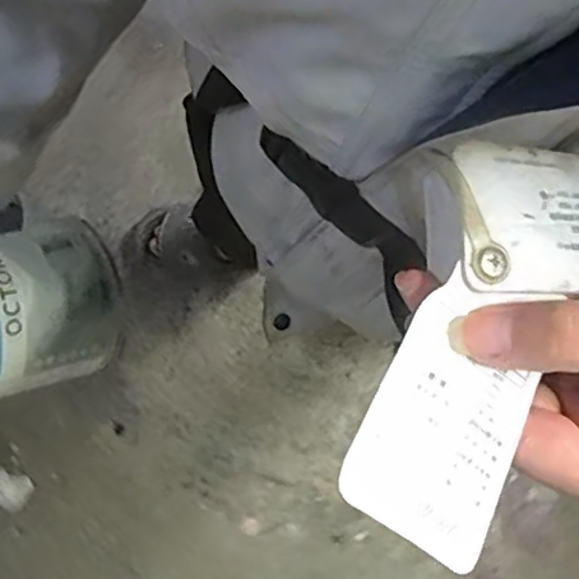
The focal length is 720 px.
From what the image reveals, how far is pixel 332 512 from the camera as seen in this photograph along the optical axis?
1.264 meters

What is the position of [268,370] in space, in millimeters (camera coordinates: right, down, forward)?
(-37, 146, 1309)

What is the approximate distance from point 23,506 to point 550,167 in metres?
1.188

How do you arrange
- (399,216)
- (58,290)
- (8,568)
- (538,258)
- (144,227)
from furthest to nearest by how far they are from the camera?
1. (144,227)
2. (8,568)
3. (58,290)
4. (399,216)
5. (538,258)

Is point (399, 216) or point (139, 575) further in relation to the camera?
point (139, 575)

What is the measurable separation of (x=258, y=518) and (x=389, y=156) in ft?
3.552

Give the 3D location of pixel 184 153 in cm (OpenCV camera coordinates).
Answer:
(-21.1, -27.3, 143.3)

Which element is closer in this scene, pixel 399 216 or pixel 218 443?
pixel 399 216

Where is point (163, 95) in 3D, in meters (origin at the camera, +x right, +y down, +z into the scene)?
(-0.247, -0.384, 1.404)

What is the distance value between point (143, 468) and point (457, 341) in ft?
3.624

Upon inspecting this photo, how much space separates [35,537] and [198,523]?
0.260m

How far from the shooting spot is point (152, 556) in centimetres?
121.8

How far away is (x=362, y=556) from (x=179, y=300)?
22.23 inches

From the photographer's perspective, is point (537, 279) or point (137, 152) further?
point (137, 152)

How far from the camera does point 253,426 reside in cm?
129.3

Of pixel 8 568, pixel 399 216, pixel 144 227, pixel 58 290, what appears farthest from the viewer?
pixel 144 227

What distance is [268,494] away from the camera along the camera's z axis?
127.4 cm

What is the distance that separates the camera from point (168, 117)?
1417 mm

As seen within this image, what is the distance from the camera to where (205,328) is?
1.359 m

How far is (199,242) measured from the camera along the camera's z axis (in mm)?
1271

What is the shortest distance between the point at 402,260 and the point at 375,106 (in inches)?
5.03

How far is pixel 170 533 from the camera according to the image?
4.055 ft

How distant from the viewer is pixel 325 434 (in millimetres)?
1307
